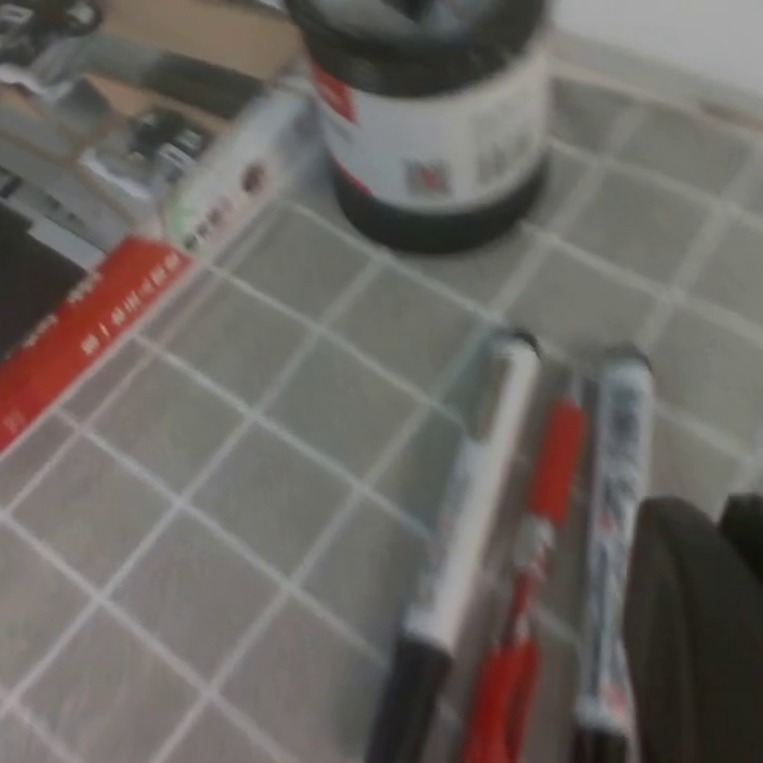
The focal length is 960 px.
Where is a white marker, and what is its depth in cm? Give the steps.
Position in the image: (482, 469)
Opposite edges: (433, 543), (482, 559)
Span in the image = √((482 − 433)² + (559 − 543)²) = 52 px
True span ≈ 1.5 cm
Distance = focal length × true span / span in the image = 960 × 1.5 / 52 = 27.7 cm
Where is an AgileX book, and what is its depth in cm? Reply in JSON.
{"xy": [48, 158], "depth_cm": 37.8}
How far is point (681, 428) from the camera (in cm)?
31.1
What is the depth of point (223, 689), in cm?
29.0
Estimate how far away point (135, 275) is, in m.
0.352
